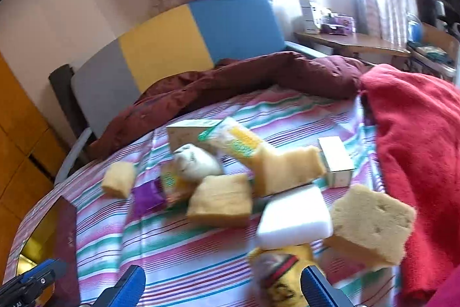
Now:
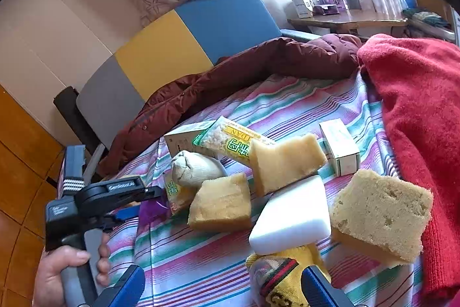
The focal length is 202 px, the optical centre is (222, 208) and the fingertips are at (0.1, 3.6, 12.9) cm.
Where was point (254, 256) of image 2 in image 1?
[258, 250]
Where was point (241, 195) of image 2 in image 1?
[243, 194]
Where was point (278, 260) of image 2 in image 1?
[282, 255]
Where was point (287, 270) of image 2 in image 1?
[290, 264]
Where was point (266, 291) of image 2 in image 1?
[270, 283]
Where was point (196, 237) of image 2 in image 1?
[191, 230]
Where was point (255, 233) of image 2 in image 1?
[263, 229]
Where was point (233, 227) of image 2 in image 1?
[231, 223]
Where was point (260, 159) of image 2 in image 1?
[266, 163]
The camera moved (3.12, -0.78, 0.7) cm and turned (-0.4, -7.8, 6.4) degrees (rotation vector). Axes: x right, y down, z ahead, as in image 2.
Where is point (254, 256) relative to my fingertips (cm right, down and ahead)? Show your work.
Match in image 1: (258, 250)
Lens distortion: small
Corrected for the turn = (258, 250) rotated by (0.4, 7.8, -6.4) degrees = (292, 244)
Parallax in x = 292 − 254 = 38 px
Pixels from centre = 292 − 222 = 70 px
Depth = (focal length × move right − pixels from centre × move ahead) ÷ parallax = (202 × 3.12 − 70 × 0.7) ÷ 38 = (630.24 − 49) ÷ 38 = 581.24 ÷ 38 = 15.3 cm
Right of the camera = (x − centre x) × depth ÷ focal length = (254 − 222) × 15.3 ÷ 202 = 2.4 cm
Down from the camera = (y − centre y) × depth ÷ focal length = (256 − 208) × 15.3 ÷ 202 = 3.6 cm
Offset = (right, down, depth) − fingertips = (2.4, 3.6, 15.3) − (0.1, 3.6, 12.9) = (2.3, 0.0, 2.4) cm
If I closed now, would that point be between the fingertips? no
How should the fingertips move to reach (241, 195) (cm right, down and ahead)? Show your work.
Match in image 1: (243, 194)
Lens distortion: small
Corrected for the turn = (243, 194) rotated by (0.4, 7.8, -6.4) degrees = (270, 188)
Parallax in x = 270 − 241 = 29 px
Pixels from centre = 270 − 222 = 48 px
Depth = (focal length × move right − pixels from centre × move ahead) ÷ parallax = (202 × 3.12 − 48 × 0.7) ÷ 29 = (630.24 − 33.6) ÷ 29 = 596.64 ÷ 29 = 20.6 cm
Right of the camera = (x − centre x) × depth ÷ focal length = (241 − 222) × 20.6 ÷ 202 = 1.9 cm
Down from the camera = (y − centre y) × depth ÷ focal length = (195 − 208) × 20.6 ÷ 202 = -1.3 cm
Offset = (right, down, depth) − fingertips = (1.9, -1.3, 20.6) − (0.1, 3.6, 12.9) = (1.8, -4.9, 7.7) cm
If I closed now, would that point be between the fingertips? no
